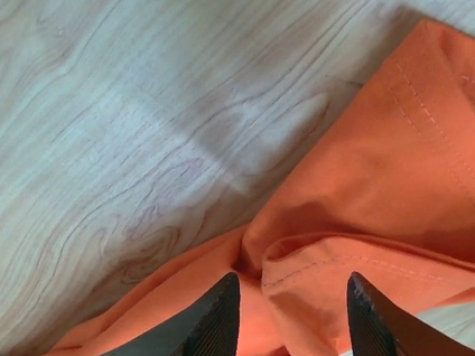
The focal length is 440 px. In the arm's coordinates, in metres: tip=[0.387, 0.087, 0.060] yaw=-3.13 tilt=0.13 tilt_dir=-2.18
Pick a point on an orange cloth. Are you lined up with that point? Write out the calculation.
Orange cloth: pixel (467, 179)
Going straight down, the gripper lands at: (288, 226)
Gap right in the image: about 0.066 m
Gap up in the image: about 0.020 m
Image right, in the arm's axes = (cos(yaw), sin(yaw)) = (cos(-3.13), sin(-3.13)) = (-1.000, -0.012)
Image up, in the arm's axes = (-sin(yaw), cos(yaw)) = (0.012, -1.000)
Move = gap right * image right + gap up * image up = 0.066 * (-1.000, -0.012) + 0.020 * (0.012, -1.000) = (-0.066, -0.021) m
New position = tip + move = (0.387, 0.087) + (-0.066, -0.021) = (0.321, 0.066) m
Length of the move = sqrt((-0.066)^2 + (-0.021)^2) = 0.069 m
Lined up (within 0.02 m)? 0.069 >= 0.02, so no
